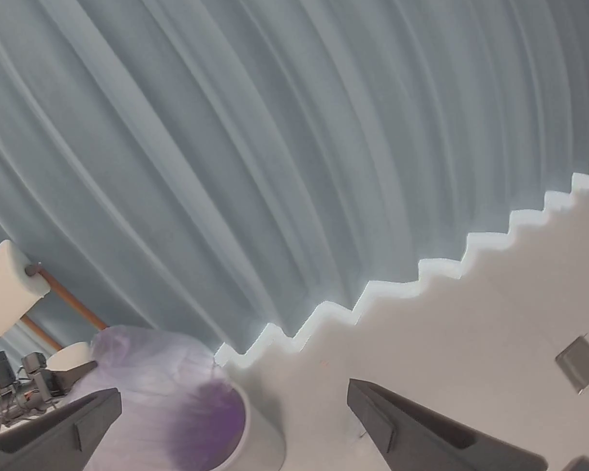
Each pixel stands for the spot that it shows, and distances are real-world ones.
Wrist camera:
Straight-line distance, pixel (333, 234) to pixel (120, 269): 63.4 cm.
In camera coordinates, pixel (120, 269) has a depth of 61.3 cm.
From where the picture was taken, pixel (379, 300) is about 81.2 cm away.
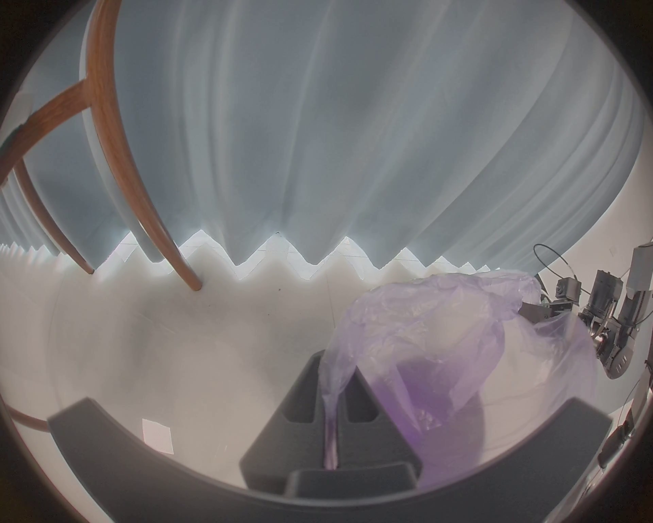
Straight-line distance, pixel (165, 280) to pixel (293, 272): 31.8 cm.
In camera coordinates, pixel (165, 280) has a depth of 32.1 cm.
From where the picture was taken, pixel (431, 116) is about 22.2 cm away.
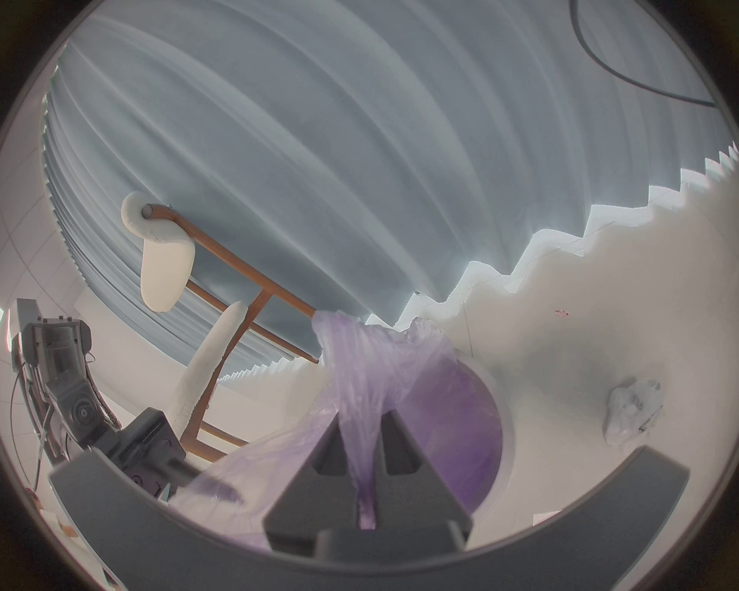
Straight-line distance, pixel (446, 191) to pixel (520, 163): 16.3 cm.
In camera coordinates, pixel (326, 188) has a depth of 37.5 cm.
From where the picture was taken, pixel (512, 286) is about 41.6 cm away.
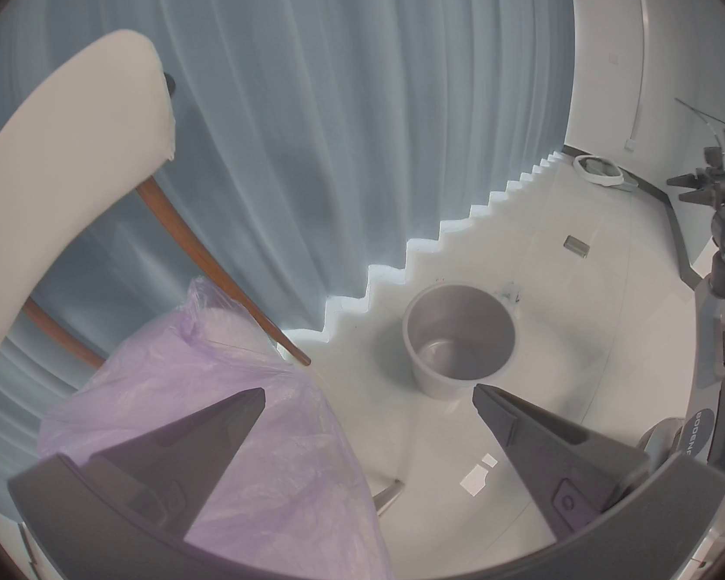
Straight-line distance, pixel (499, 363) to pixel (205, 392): 46.5 cm.
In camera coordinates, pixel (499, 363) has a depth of 38.8 cm.
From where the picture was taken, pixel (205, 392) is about 16.4 cm away.
